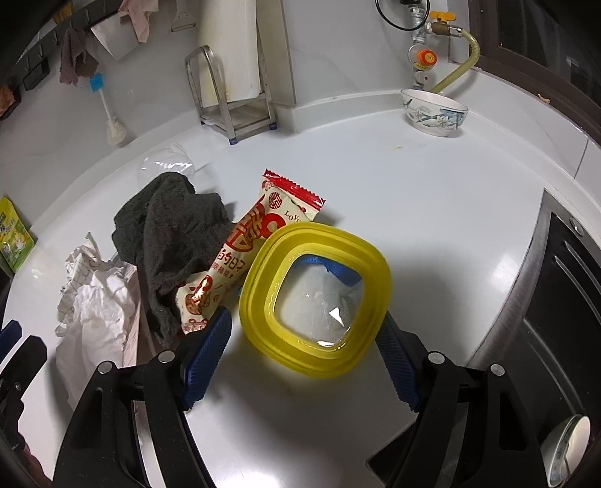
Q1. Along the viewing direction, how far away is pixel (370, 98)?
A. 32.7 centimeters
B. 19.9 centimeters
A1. A. 32.7 centimeters

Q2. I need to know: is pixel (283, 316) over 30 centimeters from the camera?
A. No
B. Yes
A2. A. No

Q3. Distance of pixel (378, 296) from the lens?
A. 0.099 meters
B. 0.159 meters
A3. A. 0.099 meters

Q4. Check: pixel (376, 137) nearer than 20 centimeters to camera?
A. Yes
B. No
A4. B. No

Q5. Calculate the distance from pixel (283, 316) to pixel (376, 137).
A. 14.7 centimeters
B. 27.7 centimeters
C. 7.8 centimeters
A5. B. 27.7 centimeters

